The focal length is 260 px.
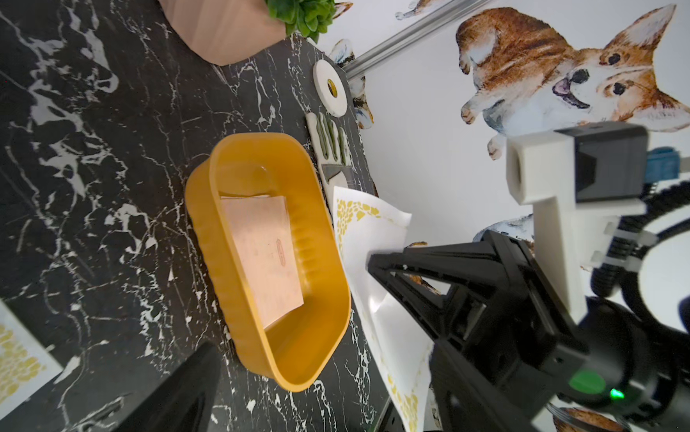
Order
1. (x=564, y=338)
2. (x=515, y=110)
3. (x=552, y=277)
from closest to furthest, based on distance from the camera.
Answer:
(x=564, y=338), (x=552, y=277), (x=515, y=110)

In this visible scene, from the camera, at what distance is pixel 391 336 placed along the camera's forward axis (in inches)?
7.54

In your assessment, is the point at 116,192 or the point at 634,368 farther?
the point at 116,192

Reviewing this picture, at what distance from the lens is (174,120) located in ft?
0.826

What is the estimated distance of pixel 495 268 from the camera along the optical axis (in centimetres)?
15.8

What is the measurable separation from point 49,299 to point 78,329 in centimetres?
2.6

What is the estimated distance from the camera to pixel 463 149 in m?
0.641

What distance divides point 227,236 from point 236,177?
0.109 meters

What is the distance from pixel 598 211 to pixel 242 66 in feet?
1.290

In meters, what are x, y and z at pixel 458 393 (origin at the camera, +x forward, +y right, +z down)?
(0.084, 0.034, 0.050)

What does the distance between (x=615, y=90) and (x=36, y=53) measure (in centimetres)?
81.5

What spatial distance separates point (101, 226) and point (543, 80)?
75.4 centimetres

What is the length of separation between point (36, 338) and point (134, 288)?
56 mm

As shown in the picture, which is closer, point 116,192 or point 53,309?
point 53,309

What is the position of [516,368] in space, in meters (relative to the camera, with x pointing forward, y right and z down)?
(0.135, 0.082, 0.068)

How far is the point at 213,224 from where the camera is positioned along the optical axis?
212mm

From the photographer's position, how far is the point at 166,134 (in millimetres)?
241

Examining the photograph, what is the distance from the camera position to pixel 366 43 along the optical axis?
0.661 m

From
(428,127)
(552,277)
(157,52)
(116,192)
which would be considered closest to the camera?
(552,277)

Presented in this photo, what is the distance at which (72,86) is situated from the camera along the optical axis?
0.184m

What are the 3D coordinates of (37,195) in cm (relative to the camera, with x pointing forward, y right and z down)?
(15.9, -20.5, -1.2)

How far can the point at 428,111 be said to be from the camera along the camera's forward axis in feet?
2.188

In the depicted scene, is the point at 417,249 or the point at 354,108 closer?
the point at 417,249
